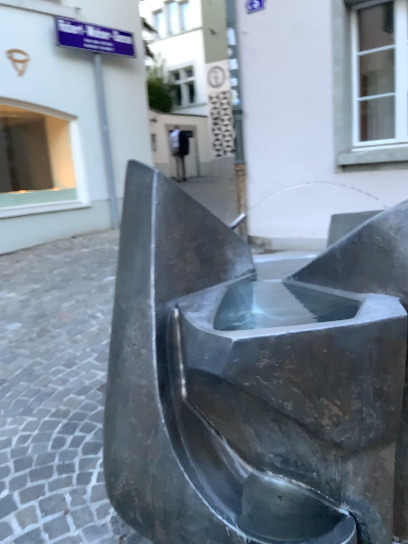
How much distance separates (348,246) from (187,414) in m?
0.67

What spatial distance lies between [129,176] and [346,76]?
3554 millimetres

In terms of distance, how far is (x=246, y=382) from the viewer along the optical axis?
103 centimetres

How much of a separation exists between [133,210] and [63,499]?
1.14 m

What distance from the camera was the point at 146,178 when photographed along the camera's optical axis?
1361 millimetres

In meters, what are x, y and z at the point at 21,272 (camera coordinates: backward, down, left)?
(-4.64, 0.06, 1.82)

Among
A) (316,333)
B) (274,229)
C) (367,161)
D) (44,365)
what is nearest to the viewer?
(316,333)

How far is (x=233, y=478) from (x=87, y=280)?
3136mm

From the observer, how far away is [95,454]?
78.1 inches

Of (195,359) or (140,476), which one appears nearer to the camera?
(195,359)

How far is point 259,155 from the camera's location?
4840mm

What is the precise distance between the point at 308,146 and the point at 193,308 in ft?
11.9

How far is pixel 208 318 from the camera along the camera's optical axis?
130cm

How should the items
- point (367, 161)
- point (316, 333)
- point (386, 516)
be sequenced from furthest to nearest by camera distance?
point (367, 161) > point (386, 516) > point (316, 333)

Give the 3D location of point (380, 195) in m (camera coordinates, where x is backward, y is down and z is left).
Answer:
(-4.19, -0.64, -1.61)

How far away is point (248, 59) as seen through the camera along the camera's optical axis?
15.5 feet

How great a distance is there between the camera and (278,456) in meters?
1.30

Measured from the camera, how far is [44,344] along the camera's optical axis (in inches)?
119

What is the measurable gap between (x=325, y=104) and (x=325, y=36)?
0.59 meters

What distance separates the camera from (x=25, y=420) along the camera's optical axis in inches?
87.9

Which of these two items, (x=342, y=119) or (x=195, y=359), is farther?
(x=342, y=119)

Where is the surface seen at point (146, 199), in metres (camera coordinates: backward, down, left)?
(-1.36, -0.19, 0.17)

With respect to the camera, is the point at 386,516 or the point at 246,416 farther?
the point at 386,516
